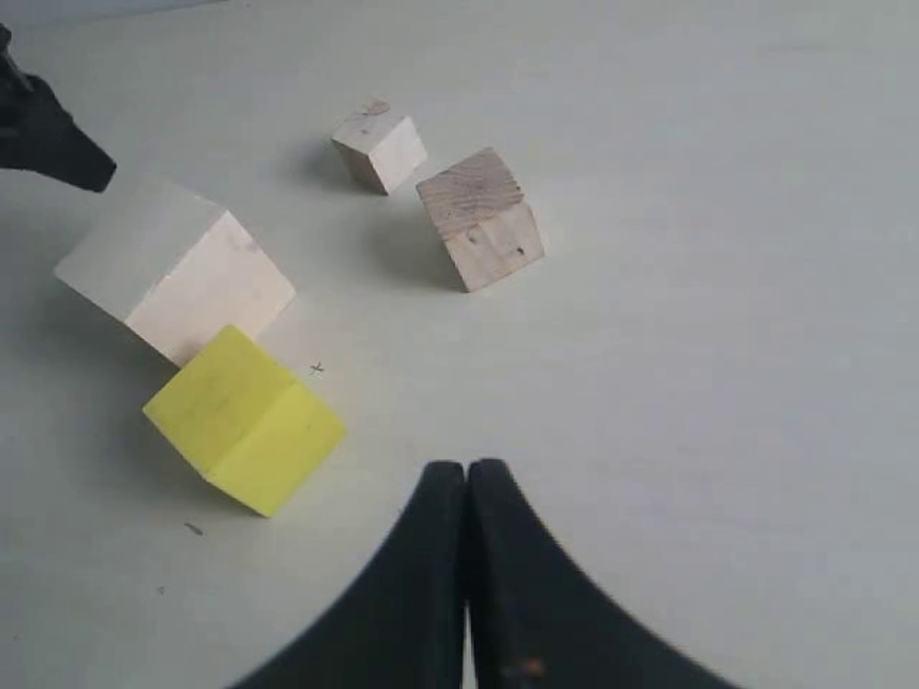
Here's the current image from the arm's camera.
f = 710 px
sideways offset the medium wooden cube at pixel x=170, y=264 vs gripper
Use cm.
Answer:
15 cm left
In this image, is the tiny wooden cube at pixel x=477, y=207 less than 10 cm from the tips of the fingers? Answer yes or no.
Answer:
no
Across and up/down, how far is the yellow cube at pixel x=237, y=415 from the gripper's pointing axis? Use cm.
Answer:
10 cm left / 8 cm down
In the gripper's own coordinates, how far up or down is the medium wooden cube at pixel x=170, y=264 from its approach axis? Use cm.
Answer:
3 cm down
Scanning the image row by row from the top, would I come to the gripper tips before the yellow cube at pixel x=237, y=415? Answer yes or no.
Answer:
no
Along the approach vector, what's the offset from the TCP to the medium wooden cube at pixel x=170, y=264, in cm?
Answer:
26 cm
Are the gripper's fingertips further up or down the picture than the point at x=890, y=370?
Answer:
down
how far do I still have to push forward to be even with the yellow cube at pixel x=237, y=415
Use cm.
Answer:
19 cm
